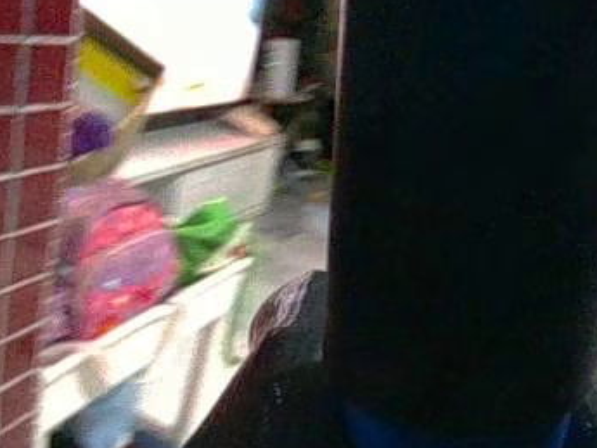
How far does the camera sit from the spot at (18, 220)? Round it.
~58 centimetres
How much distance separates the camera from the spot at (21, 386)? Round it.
~66 centimetres
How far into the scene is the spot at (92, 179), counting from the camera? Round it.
~95 centimetres
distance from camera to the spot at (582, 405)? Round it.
~6 centimetres
